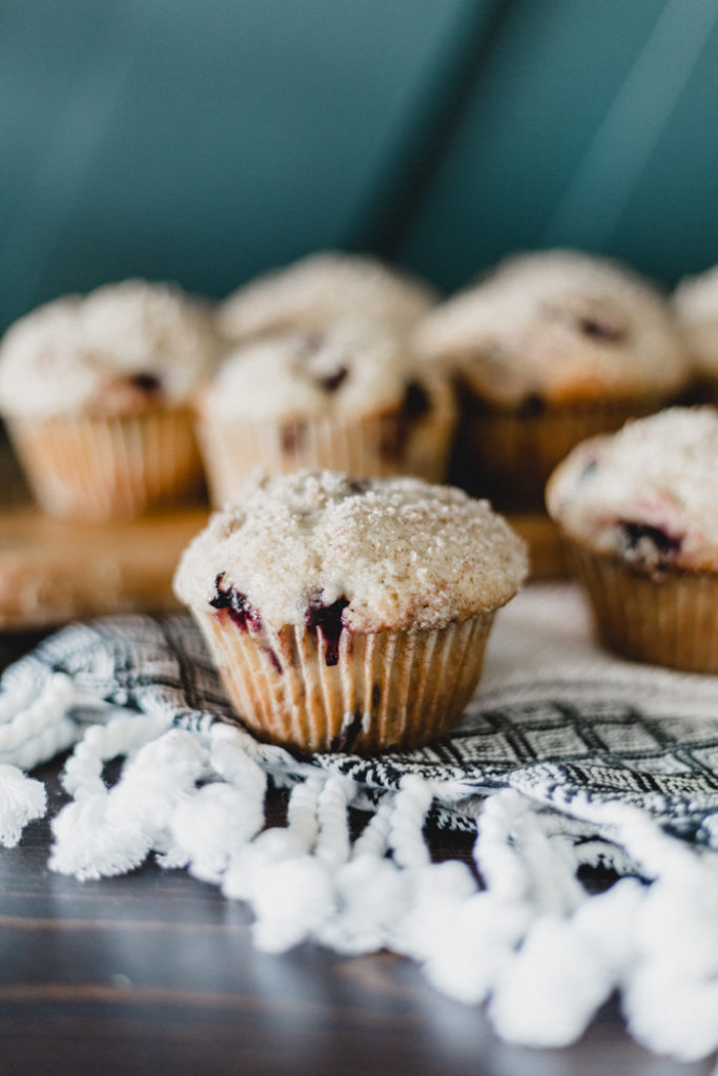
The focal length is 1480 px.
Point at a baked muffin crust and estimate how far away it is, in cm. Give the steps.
Pixel: (352, 555)
Opposite edges: (184, 555), (524, 555)
Size in pixels = 524 - 184 = 340 px
Actual size: about 7.2 cm
Distance = focal length * actual size / size in pixels = 1480 * 7.2 / 340 = 31.3 cm
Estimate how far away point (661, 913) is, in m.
0.255
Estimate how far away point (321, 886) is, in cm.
26.4
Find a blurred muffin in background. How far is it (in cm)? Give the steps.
Pixel: (548, 365)
Opposite edges: (451, 468), (652, 285)
Size in pixels = sqrt((652 - 451)^2 + (468 - 285)^2) = 272 px
Actual size: about 7.9 cm
Distance = focal length * actual size / size in pixels = 1480 * 7.9 / 272 = 43.0 cm
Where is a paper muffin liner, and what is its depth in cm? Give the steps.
Pixel: (348, 685)
Opposite edges: (223, 679), (475, 685)
Size in pixels = sqrt((475 - 223)^2 + (685 - 679)^2) = 252 px
Actual size: about 5.4 cm
Distance = focal length * actual size / size in pixels = 1480 * 5.4 / 252 = 31.7 cm
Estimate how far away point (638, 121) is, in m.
0.500
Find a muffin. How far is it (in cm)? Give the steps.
Pixel: (349, 607)
Opposite edges: (197, 620), (517, 587)
Size in pixels = sqrt((517 - 197)^2 + (620 - 587)^2) = 322 px
Actual size: about 6.8 cm
Distance = focal length * actual size / size in pixels = 1480 * 6.8 / 322 = 31.3 cm
